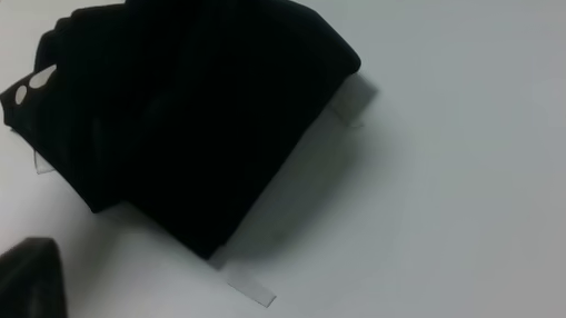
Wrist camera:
the shirt located at x=188, y=76 left or right of hand - Left.
fingertip plane to the shirt located at x=188, y=76 - 333 mm.
